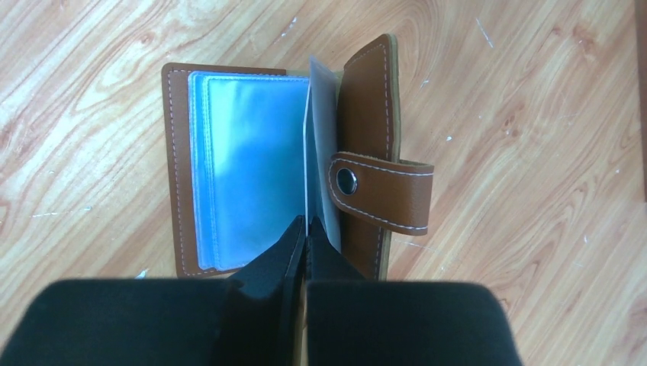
Query: what depth is the spot at [439, 104] at
A) 136 mm
B) 207 mm
Result: B
Query: Tell me the distance from the viewpoint to the spot at [182, 88].
A) 74 mm
B) 154 mm
C) 322 mm
D) 672 mm
Result: B
Query: Does the camera see the spot at [461, 49] at a greater distance than the spot at [104, 59]?
A) No
B) Yes
Result: B
Query: Tell me how far into the scene the spot at [166, 241] sits, measured from the camera.
A) 508 mm
B) 163 mm
C) 288 mm
Result: B
Query: Find the depth of the spot at [20, 230].
A) 141 mm
B) 82 mm
Result: A
Query: For this image, is the spot at [100, 204] less than 350 mm away from the camera?
A) Yes
B) No
Result: A
Query: What distance is there between the spot at [20, 230] and the spot at [100, 204]?
A) 32 mm
B) 20 mm
Result: A
